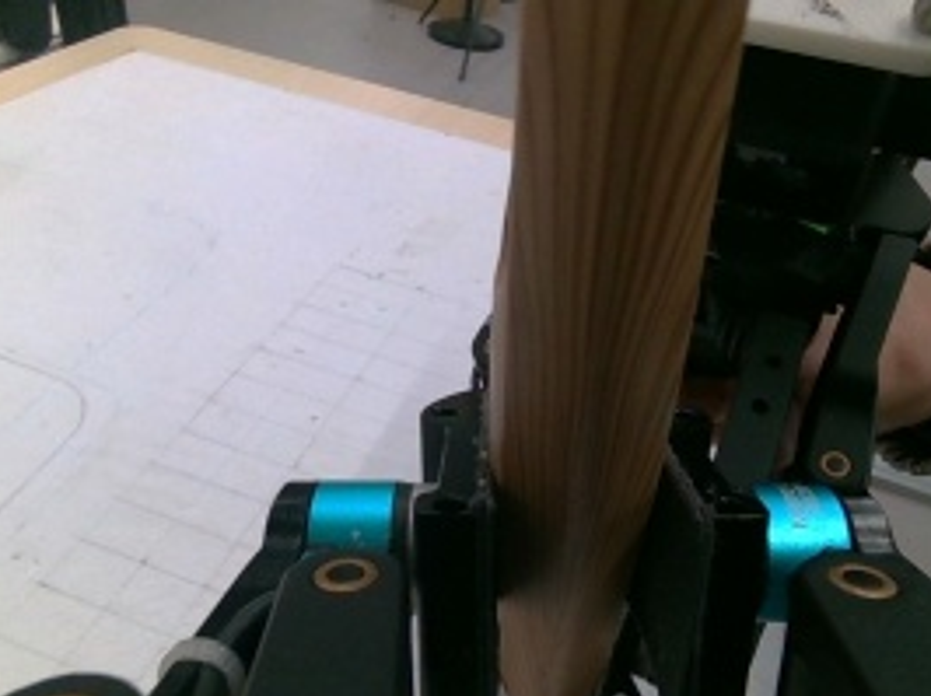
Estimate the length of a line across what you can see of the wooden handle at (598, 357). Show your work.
True size ~ 2.0 cm
Edge pixels: (490, 347), (682, 365)
Size in the image = sqrt((682 - 490)**2 + (365 - 347)**2) = 193 px
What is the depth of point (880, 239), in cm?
14.6
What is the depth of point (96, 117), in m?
0.48
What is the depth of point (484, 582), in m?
0.08
